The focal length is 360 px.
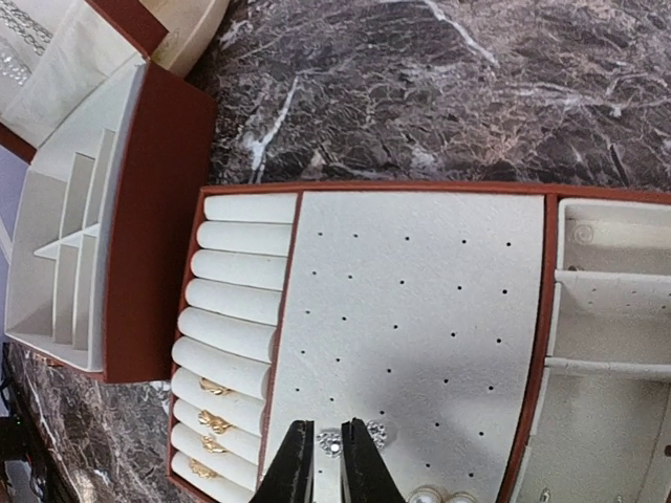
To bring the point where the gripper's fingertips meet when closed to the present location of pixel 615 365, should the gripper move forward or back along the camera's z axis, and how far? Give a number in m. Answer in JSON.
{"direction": "back", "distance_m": 0.017}

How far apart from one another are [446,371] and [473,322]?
0.017 m

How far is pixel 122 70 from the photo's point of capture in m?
0.181

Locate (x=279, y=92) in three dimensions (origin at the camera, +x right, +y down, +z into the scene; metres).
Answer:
(-0.026, -0.090, 0.189)

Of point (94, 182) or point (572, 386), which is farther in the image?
point (94, 182)

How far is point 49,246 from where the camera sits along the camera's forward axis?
0.803 feet

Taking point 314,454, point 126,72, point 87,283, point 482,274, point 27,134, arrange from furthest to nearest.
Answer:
point 27,134
point 87,283
point 126,72
point 482,274
point 314,454

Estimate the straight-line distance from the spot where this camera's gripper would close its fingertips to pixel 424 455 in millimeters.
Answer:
33

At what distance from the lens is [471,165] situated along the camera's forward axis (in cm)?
13.1

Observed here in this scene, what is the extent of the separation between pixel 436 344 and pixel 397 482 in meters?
0.049

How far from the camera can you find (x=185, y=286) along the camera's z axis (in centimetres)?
16.3

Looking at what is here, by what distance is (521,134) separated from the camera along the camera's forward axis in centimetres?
12.2

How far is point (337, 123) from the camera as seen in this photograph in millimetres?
165

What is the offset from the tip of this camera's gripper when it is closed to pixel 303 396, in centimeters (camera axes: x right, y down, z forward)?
(-0.8, 0.0, 2.9)

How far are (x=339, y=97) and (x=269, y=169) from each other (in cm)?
5.1

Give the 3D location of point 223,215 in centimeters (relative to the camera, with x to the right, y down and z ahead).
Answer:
(-4.7, -1.7, 16.2)

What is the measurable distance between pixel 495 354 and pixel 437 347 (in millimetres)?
18

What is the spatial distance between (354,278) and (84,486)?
349 millimetres

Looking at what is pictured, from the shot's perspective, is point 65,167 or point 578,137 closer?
point 578,137

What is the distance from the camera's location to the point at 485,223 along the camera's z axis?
10.3 centimetres

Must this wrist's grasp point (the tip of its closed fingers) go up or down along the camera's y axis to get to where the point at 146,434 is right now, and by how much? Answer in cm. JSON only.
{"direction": "down", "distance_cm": 7.0}

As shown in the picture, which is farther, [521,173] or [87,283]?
[87,283]

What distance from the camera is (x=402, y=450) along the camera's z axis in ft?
0.336

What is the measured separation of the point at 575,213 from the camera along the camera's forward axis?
9.8 cm

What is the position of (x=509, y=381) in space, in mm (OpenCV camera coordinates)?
(54, 38, 91)

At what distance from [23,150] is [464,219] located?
390 millimetres

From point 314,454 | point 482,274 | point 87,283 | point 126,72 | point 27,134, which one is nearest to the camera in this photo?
point 314,454
